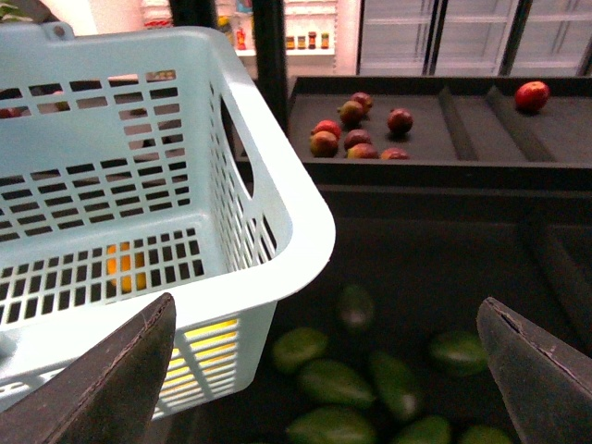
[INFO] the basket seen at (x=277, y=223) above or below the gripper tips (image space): above
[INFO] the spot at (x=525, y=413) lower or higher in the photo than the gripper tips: lower
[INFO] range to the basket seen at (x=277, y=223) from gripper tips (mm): 87
